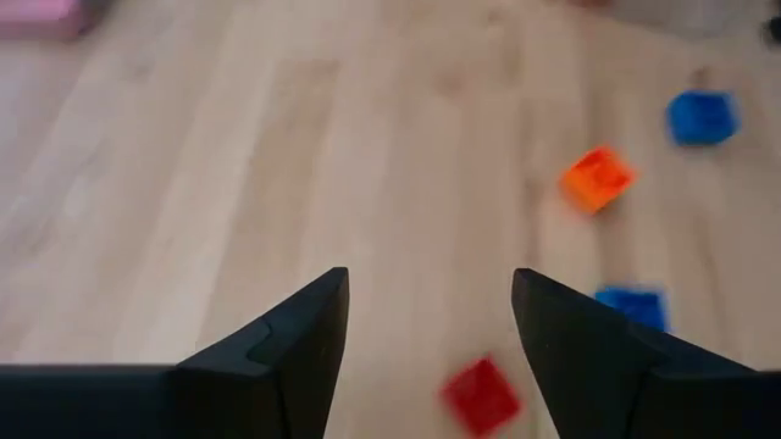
I want to know how far the red block @ <481, 396> is from the camera. Answer in inches. Just the number.
7.8
In the gripper's frame, what is the left/right and up/down move toward the red block @ <481, 396>? Answer in inches.
1.3 to the right, then 3.7 down
